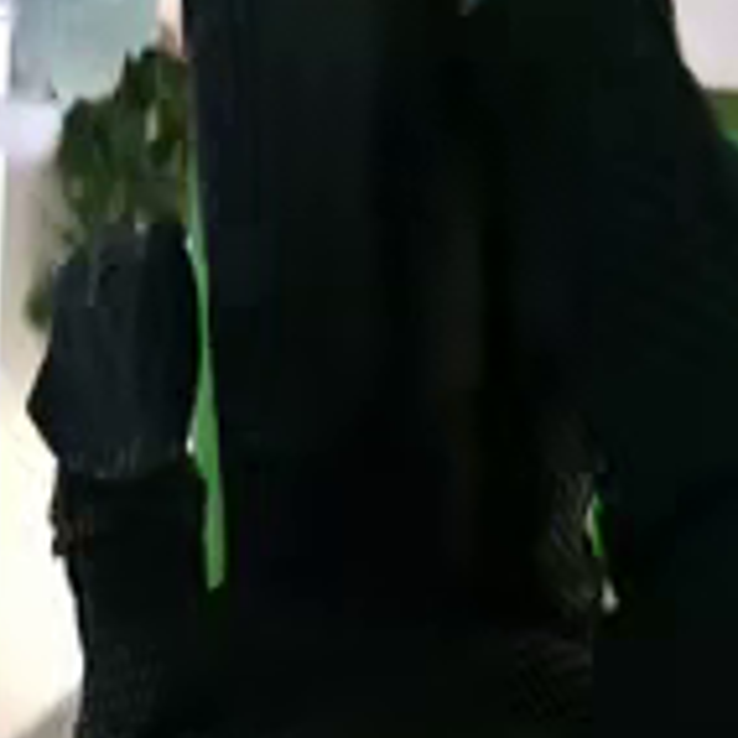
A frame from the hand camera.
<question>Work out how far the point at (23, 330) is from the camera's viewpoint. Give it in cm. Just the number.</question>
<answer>263.6</answer>
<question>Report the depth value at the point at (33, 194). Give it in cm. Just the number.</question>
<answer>256.4</answer>
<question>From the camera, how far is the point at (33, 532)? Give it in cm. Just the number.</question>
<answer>289.3</answer>
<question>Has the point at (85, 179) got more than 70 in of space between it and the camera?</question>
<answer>yes</answer>
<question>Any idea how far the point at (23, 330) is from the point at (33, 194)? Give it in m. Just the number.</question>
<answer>0.357</answer>
